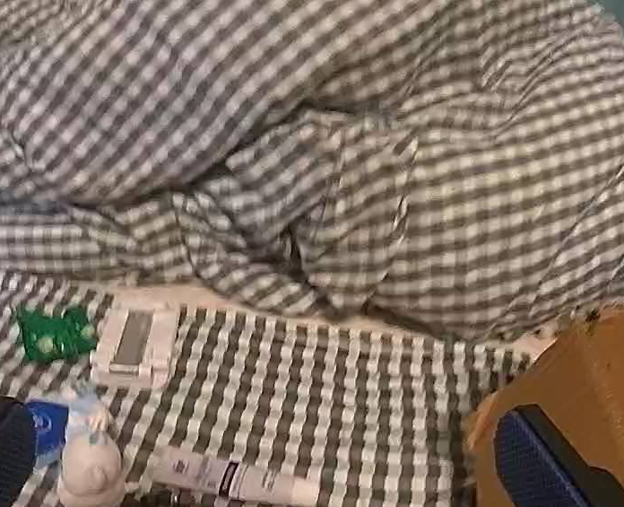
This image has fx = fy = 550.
Checking: how far is pixel <393, 2> from my camera right now?
Answer:
Along the camera's viewing axis, pixel <393, 2> is 41.8 centimeters out.
Distance to pixel <186, 209> exceeds distance to pixel <404, 251> by how much?
Answer:
The depth offset of pixel <186, 209> relative to pixel <404, 251> is 6.6 centimeters.
Find the depth of pixel <373, 120>.
Answer:
The estimated depth of pixel <373, 120> from the camera is 44.2 centimeters.
From where this photo was taken, how far away is pixel <301, 53>?
Answer:
Seen from the camera, pixel <301, 53> lies at a depth of 41.2 centimeters.
how far between pixel <301, 53> and pixel <186, 209>
Answer:
The actual distance between pixel <301, 53> and pixel <186, 209> is close to 18.4 centimeters.
Checking: how far is pixel <394, 407> from my camera right now?
Answer:
In this image, the depth of pixel <394, 407> is roughly 42.5 centimeters.
how far away is pixel <394, 407> from pixel <373, 120>
Answer:
A straight line from pixel <373, 120> to pixel <394, 407> would be 23.1 centimeters long.
